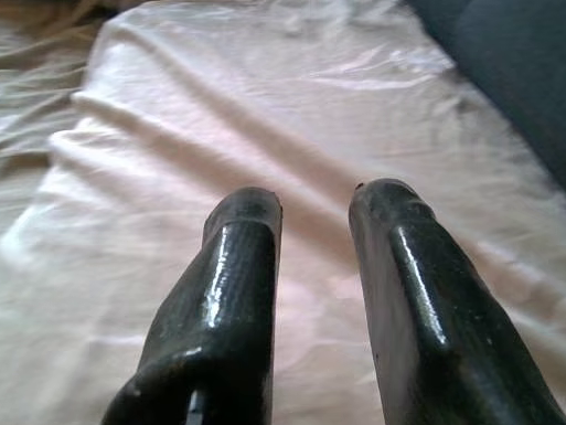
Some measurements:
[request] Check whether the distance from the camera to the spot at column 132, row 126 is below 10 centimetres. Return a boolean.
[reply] False
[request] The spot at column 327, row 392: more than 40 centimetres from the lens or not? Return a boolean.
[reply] False
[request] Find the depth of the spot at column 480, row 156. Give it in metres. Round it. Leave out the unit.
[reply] 0.30
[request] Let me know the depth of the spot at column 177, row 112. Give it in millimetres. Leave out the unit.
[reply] 340
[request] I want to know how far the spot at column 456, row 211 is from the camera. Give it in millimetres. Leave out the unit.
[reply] 252
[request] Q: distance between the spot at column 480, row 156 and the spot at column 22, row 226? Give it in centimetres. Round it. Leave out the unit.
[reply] 29
